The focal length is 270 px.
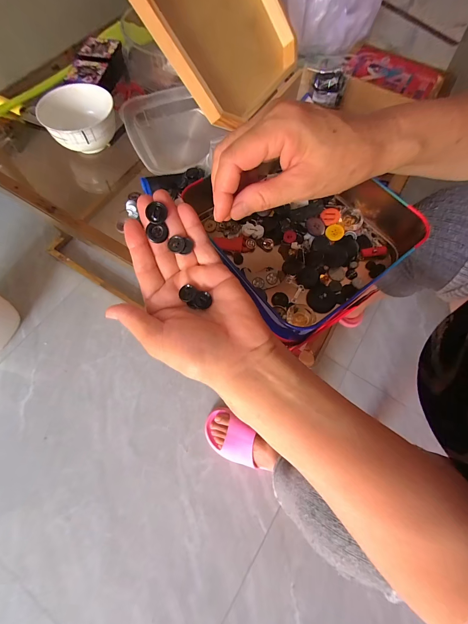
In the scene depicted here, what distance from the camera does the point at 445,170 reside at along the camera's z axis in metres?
0.26

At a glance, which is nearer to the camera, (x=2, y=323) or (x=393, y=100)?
(x=393, y=100)

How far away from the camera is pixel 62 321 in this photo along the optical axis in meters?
0.78

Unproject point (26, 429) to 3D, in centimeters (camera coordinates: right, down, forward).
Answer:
(-52.9, 29.8, 67.9)

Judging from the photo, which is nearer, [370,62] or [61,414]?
[370,62]

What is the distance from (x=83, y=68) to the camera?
1.679 ft

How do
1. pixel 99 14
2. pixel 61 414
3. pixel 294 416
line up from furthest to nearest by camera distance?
pixel 99 14, pixel 61 414, pixel 294 416

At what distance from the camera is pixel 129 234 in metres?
0.21

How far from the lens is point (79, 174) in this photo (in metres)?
0.51

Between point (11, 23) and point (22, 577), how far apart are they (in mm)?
1421

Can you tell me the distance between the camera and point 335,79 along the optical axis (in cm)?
45.0

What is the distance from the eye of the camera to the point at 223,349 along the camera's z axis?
0.19m

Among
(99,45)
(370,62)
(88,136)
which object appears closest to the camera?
(88,136)

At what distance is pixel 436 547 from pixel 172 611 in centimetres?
66.5

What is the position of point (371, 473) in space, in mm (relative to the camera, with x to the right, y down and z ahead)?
(89, 104, 180)

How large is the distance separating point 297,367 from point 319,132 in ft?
0.52

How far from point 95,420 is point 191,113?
747 millimetres

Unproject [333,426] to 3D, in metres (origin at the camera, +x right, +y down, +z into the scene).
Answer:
(0.067, 0.077, 0.185)

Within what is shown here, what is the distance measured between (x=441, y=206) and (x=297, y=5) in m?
0.54

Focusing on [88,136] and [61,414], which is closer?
[88,136]

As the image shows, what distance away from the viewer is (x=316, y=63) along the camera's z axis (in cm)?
59.0

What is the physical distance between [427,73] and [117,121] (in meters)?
0.68

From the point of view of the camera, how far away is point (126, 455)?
2.198ft
